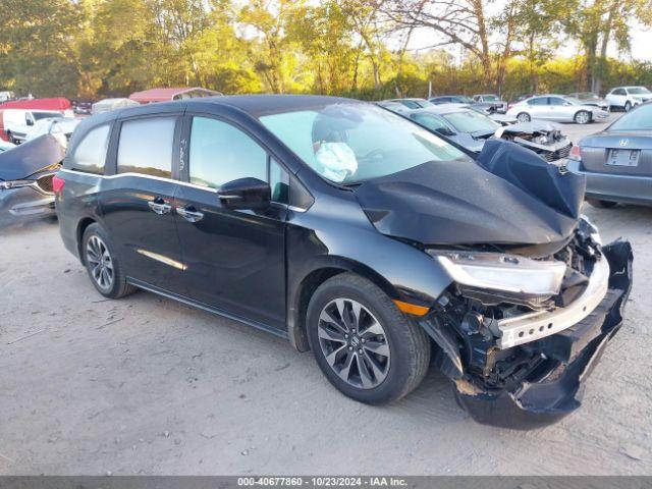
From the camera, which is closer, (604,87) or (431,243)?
(431,243)

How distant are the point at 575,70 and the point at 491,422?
3968 cm

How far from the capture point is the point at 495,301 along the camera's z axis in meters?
2.55

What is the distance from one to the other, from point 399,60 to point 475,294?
3981 cm

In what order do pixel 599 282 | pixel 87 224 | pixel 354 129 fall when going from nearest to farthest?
pixel 599 282, pixel 354 129, pixel 87 224

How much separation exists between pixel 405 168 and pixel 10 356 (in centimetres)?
318

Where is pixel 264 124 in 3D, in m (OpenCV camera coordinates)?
(-0.39, -0.76, 3.45)

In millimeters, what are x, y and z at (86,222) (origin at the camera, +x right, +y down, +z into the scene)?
(-2215, -202, 5012)

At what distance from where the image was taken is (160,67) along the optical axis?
43.9 metres

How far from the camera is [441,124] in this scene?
407 inches

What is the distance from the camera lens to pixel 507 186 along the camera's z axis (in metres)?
3.13

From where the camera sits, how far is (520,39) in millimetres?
35375

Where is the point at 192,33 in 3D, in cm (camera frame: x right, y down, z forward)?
(-1056, -1667, 4281)

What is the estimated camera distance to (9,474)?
276cm

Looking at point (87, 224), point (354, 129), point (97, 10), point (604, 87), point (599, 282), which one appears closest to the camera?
point (599, 282)

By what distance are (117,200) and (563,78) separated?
127 feet

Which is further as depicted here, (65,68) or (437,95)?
(65,68)

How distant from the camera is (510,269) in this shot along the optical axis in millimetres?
2590

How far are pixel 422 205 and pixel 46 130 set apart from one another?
481 inches

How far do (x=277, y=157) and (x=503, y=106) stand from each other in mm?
27968

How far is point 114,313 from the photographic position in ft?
15.5

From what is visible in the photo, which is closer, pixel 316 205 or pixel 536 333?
pixel 536 333

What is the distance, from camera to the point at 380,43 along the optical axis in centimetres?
3869
